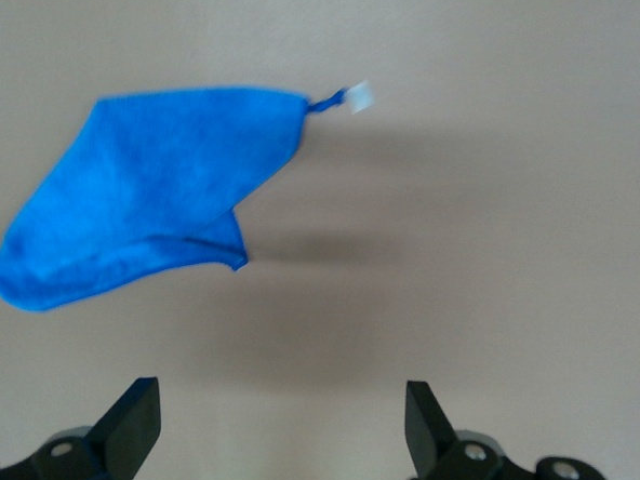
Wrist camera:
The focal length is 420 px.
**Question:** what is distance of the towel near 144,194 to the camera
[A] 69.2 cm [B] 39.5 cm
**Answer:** [B]

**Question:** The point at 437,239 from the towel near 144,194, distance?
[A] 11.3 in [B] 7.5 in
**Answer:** [A]

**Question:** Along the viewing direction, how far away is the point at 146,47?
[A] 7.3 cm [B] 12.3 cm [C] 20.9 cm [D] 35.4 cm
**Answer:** [D]

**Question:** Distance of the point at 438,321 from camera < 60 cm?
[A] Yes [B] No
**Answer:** [A]

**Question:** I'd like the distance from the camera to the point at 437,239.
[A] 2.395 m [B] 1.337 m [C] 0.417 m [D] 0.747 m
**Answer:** [C]

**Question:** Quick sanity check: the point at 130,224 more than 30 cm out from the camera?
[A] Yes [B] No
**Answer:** [A]

